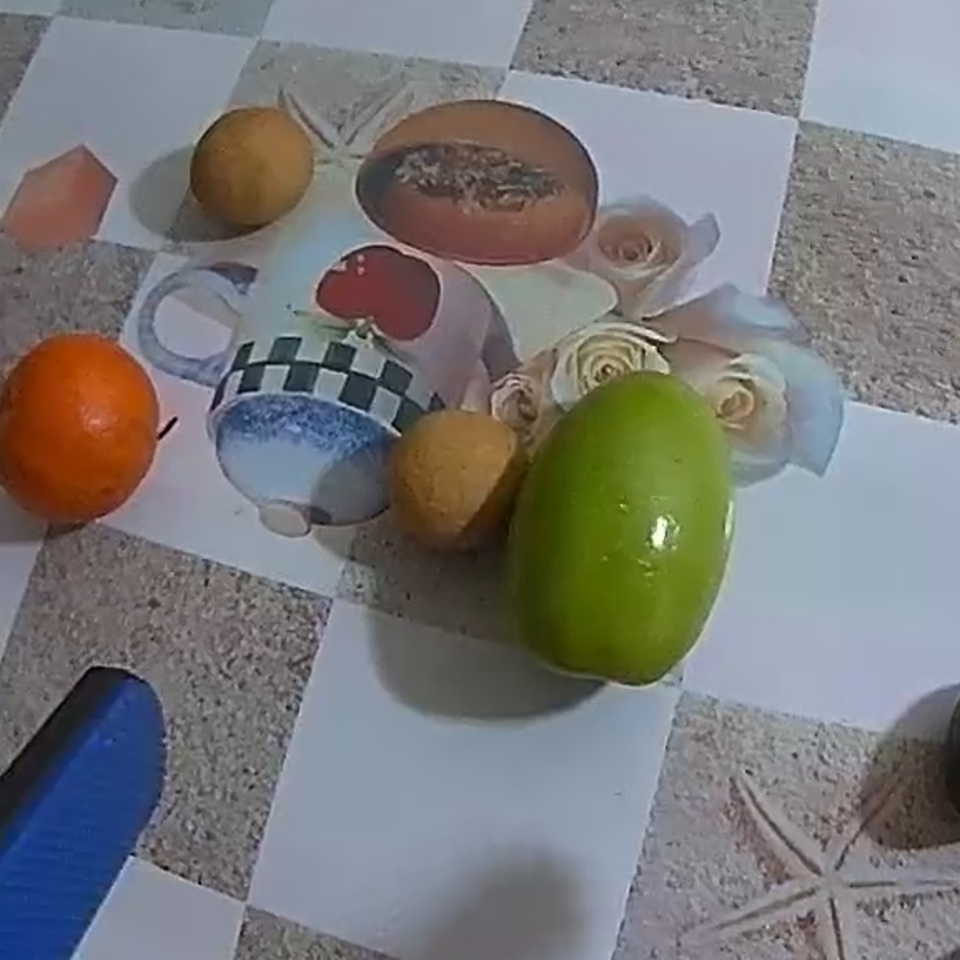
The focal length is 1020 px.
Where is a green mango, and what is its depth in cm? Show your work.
Location: (623, 508)
Edges: (594, 678), (648, 373)
Span in the image = sqrt((648 - 594)^2 + (678 - 373)^2) = 310 px
True span: about 5.1 cm
Depth = focal length * true span / span in the image = 1020 * 5.1 / 310 = 16.8 cm
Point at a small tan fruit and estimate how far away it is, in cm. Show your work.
Location: (456, 470)
Edges: (457, 410), (457, 549)
Span in the image = 549 - 410 = 139 px
True span: about 2.4 cm
Depth = focal length * true span / span in the image = 1020 * 2.4 / 139 = 17.6 cm
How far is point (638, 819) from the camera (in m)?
0.168
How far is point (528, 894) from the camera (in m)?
0.163
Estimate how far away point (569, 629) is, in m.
0.153
